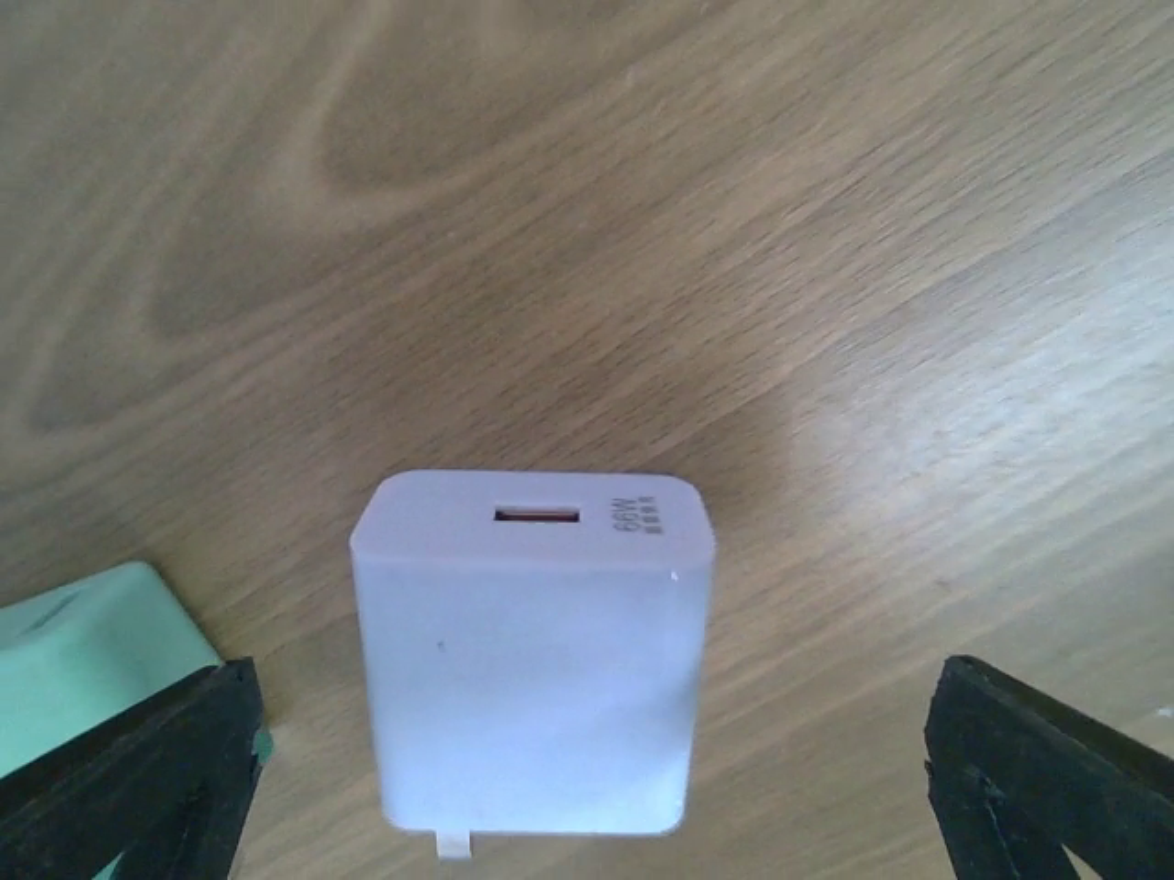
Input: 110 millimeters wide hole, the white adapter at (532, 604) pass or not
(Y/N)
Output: Y
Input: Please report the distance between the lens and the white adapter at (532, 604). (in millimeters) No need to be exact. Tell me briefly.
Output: 95 millimeters from the camera.
